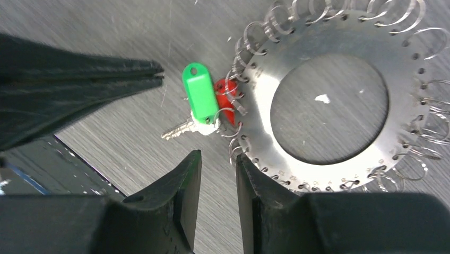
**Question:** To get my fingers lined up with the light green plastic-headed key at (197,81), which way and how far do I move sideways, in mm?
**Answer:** 15 millimetres to the left or so.

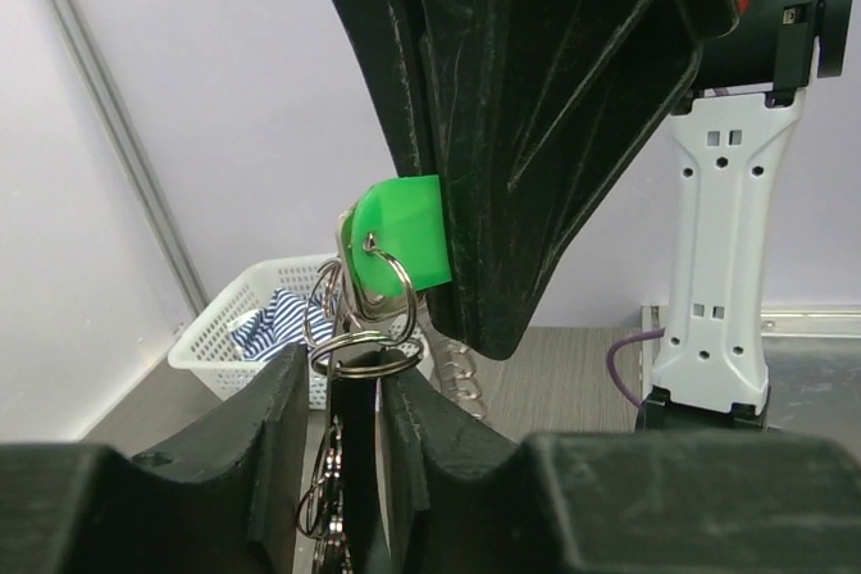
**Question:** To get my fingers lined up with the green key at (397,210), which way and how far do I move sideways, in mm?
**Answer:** 12 millimetres to the right or so.

